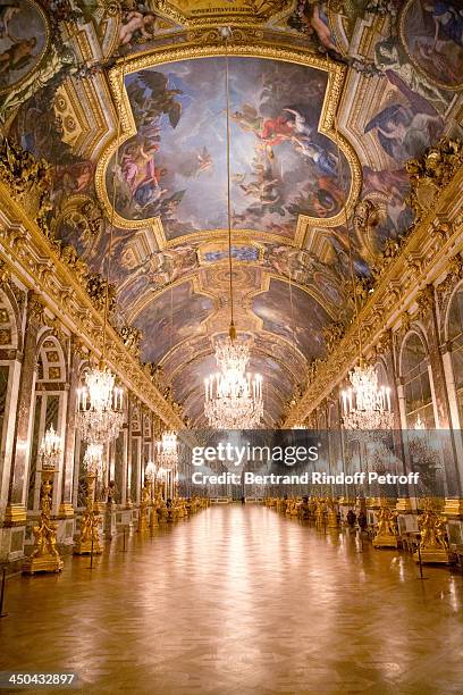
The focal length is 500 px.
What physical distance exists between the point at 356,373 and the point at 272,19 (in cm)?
646

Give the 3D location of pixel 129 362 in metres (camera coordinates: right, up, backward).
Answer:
(-3.66, -0.55, -18.09)

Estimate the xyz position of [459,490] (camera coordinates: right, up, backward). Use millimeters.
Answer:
(3897, -2439, -8609)

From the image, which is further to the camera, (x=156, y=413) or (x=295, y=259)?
(x=156, y=413)

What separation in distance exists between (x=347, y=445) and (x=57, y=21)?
48.7 feet

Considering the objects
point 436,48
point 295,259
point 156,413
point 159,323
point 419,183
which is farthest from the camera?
point 156,413

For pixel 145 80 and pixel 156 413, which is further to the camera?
pixel 156 413

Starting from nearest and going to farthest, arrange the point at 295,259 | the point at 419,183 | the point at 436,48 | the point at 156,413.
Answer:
the point at 436,48
the point at 419,183
the point at 295,259
the point at 156,413

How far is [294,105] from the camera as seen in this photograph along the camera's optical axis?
403 inches

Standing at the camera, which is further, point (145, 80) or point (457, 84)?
point (145, 80)

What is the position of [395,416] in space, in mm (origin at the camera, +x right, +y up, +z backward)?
(4004, -1676, -12273)

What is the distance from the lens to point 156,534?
15.7 metres

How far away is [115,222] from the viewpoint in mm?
12758

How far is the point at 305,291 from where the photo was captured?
18.1 meters

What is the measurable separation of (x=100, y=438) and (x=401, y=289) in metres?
7.43

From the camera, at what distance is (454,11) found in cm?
725

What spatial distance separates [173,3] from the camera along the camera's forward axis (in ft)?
26.6

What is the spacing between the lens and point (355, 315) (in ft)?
49.3

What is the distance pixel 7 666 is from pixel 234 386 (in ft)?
18.1

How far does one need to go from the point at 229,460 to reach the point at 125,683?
5070cm

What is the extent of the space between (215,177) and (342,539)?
988 cm

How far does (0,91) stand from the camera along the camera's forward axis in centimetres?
791

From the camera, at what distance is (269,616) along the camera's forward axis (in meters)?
5.14
